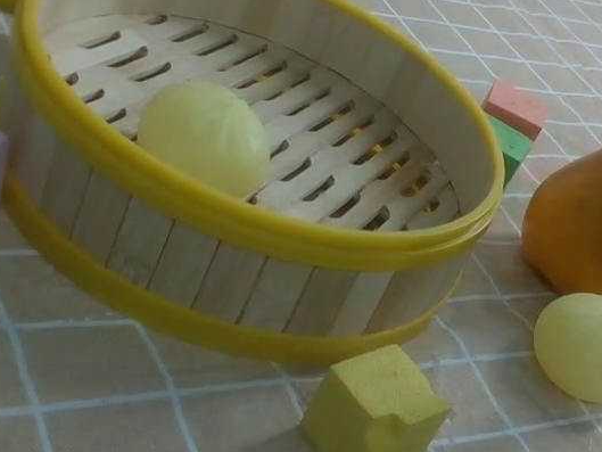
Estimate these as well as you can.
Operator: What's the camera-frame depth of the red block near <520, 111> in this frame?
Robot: around 60.5 centimetres
